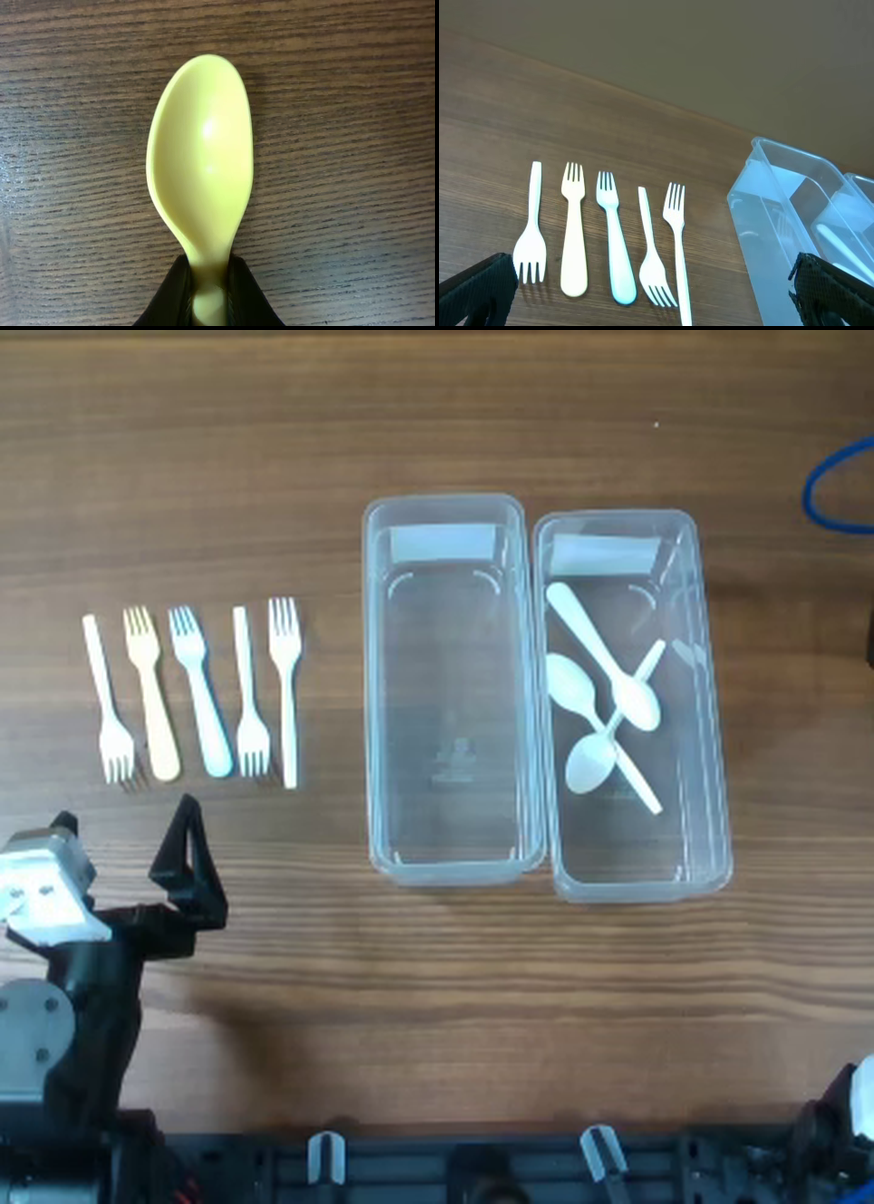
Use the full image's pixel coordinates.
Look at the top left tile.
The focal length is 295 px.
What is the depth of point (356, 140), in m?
0.095
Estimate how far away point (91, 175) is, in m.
0.095
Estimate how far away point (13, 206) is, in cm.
9.6
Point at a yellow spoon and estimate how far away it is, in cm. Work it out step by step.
Position in the image: (198, 154)
Opposite edges: (148, 190), (251, 190)
Size in pixels = 251 − 148 = 103 px
Physical size ≈ 3.0 cm
Distance = focal length × physical size / size in pixels = 295 × 3.0 / 103 = 8.6 cm
